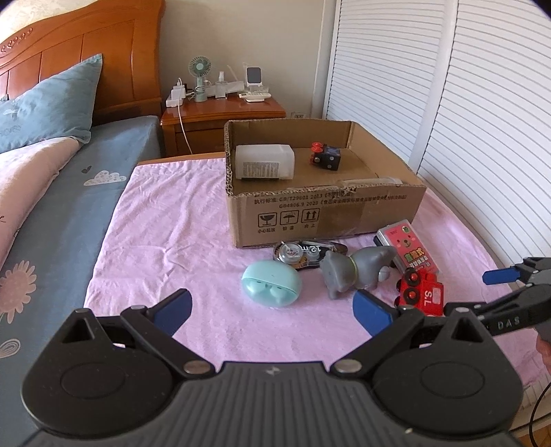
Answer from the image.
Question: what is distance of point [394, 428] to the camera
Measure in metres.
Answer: About 0.037 m

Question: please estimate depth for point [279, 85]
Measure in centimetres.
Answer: About 117.7 cm

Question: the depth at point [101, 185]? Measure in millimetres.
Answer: About 533 mm

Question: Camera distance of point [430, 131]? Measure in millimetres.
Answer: About 582 mm

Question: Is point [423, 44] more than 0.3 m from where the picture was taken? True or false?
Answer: True

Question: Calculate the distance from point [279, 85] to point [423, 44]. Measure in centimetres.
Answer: About 80.8 cm

